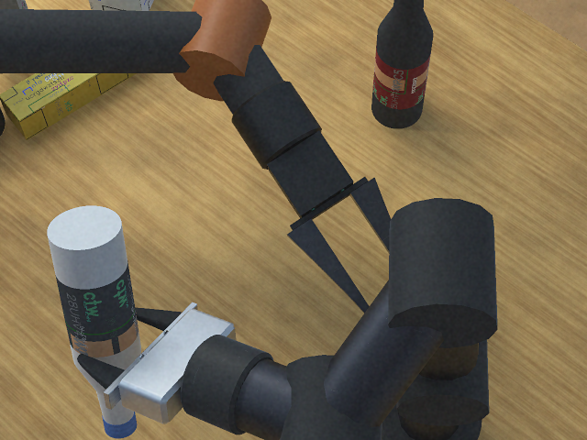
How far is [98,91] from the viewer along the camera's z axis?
1346 mm

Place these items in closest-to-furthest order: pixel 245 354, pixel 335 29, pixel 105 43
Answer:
1. pixel 245 354
2. pixel 105 43
3. pixel 335 29

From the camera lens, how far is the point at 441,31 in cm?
139.5

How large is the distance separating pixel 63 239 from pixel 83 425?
0.317 meters

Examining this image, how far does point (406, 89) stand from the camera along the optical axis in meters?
1.258

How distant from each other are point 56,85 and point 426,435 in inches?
23.03

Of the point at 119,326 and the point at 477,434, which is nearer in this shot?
the point at 119,326

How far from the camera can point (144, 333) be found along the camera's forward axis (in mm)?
1205

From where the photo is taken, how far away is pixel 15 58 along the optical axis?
1053 millimetres

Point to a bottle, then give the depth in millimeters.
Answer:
(96,298), 926 millimeters

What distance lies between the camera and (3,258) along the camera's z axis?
1251 mm

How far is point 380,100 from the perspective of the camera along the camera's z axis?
50.94 inches

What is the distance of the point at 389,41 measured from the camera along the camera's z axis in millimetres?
1202

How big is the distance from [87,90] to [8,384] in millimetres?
360

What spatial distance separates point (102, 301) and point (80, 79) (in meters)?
0.460

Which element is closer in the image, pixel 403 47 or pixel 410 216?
pixel 410 216

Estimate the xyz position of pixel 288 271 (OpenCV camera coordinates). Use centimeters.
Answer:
(-0.5, 5.6, 123.8)

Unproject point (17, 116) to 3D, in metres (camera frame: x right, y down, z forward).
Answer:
(-0.313, -0.117, 1.293)
